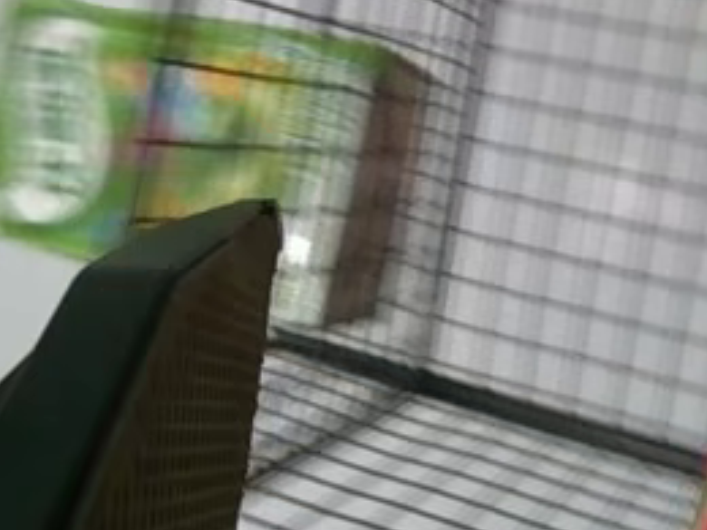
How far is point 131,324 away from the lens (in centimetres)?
7.6

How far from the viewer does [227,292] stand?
0.092 metres

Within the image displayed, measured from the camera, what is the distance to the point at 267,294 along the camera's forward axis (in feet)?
0.351

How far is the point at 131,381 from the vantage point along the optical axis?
0.073 metres

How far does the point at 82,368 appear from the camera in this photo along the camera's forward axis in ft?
0.242

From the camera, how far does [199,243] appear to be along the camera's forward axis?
0.287 feet
